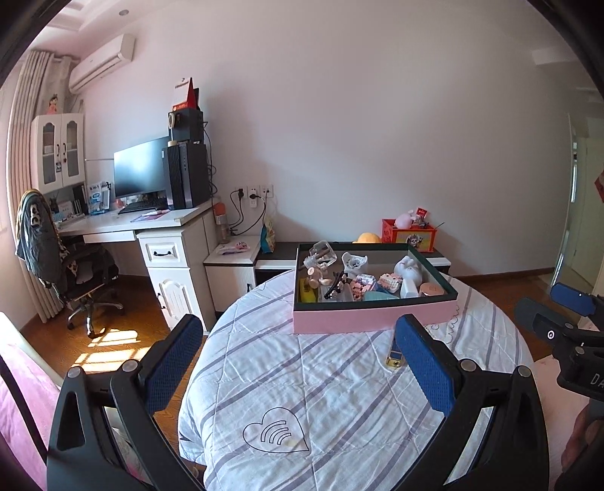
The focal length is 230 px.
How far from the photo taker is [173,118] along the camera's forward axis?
39.33 inches

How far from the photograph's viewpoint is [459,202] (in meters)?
1.410

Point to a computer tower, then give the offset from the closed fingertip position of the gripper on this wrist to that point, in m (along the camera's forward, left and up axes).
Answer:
[187,174], offset (0.966, 0.584, 0.431)

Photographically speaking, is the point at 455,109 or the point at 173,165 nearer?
the point at 173,165

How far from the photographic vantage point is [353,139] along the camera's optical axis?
1313 millimetres

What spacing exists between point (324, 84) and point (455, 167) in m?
1.083

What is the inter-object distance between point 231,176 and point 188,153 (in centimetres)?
38.0

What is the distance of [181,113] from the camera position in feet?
3.345

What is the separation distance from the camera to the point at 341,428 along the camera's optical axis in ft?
0.618

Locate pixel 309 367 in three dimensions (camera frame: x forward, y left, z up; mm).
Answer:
(277, -16, -155)

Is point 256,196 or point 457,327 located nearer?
point 457,327

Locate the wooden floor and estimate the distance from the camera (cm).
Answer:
[110, 340], 109.0 cm

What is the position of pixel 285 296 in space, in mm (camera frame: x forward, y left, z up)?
(436, 21, -91)

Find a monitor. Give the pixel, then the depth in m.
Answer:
[142,172], 1.254 m

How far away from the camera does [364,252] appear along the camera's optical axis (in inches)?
21.02

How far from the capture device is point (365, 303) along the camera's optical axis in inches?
12.68

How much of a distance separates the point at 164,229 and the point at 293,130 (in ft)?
3.086

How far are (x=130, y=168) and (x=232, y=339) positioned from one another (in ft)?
5.131

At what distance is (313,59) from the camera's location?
3.692ft

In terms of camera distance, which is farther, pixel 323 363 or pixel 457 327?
pixel 457 327
